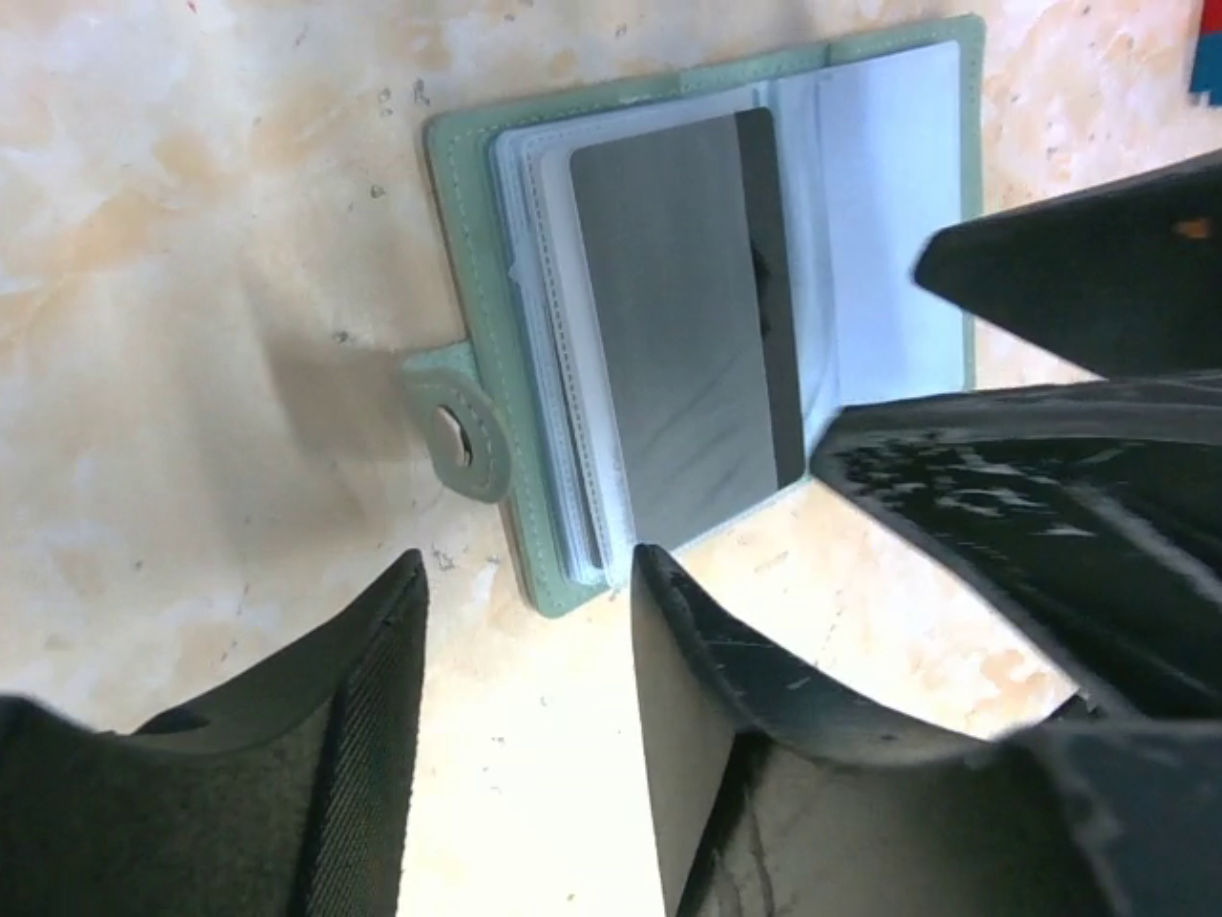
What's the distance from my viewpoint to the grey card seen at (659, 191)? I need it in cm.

16.3 centimetres, roughly.

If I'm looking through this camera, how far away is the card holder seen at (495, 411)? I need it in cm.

It's 14.5 centimetres away.

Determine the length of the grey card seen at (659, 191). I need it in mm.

Around 85 millimetres, longest side.

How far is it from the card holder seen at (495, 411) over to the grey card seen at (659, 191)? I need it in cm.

That's roughly 5.8 centimetres.

